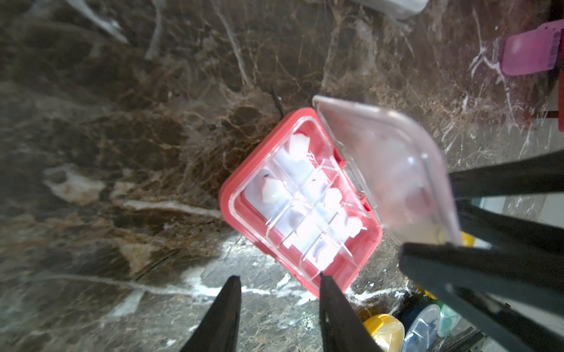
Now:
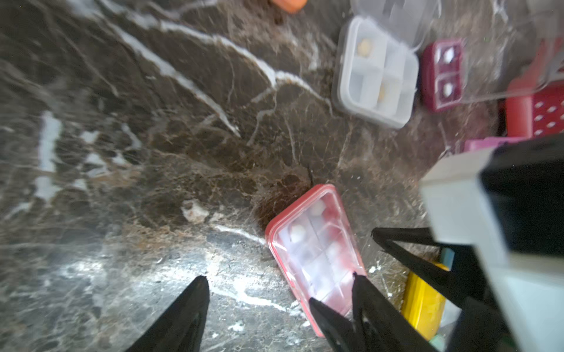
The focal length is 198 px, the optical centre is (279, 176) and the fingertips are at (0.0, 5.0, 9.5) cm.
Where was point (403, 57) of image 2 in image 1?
out of view
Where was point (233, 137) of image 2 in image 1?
[113, 43]
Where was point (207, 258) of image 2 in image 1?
[125, 252]
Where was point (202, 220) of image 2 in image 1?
[95, 197]
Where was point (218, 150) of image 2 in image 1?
[88, 71]
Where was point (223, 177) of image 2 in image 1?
[115, 121]
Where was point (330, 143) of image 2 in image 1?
[305, 49]
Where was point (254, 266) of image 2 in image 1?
[210, 249]
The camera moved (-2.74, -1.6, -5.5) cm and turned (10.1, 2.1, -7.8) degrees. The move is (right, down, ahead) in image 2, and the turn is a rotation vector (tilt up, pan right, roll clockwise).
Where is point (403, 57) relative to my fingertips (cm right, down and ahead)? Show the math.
Same point in image 1: out of view, so can't triangulate
Depth by eye ≈ 17.9 cm
Right of the camera ≈ 11.3 cm
Down from the camera ≈ -10.1 cm
Offset = (right, down, depth) − fingertips = (11.3, -10.1, 17.9) − (0.0, 5.0, 9.5) = (11.3, -15.1, 8.4) cm
Between the fingers? no
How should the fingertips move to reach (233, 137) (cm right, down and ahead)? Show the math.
Same point in image 1: (113, 43)
Lens distortion: small
With the camera's turn undone = (113, 43) rotated by (-10.1, -2.1, 7.8) degrees = (135, 66)
Disparity in x = 135 − 233 = -98 px
Pixels from centre = 135 − 279 = -144 px
Depth = (focal length × move right − pixels from centre × move ahead) / disparity = (198 × (-2.74) − (-144) × (-5.5)) / (-98) = (-542.52 − 792) / (-98) = -1334.52 / (-98) = 13.6 cm
Right of the camera ≈ -3.1 cm
Down from the camera ≈ -2.5 cm
Offset = (right, down, depth) − fingertips = (-3.1, -2.5, 13.6) − (0.0, 5.0, 9.5) = (-3.1, -7.5, 4.1) cm
Between the fingers? no
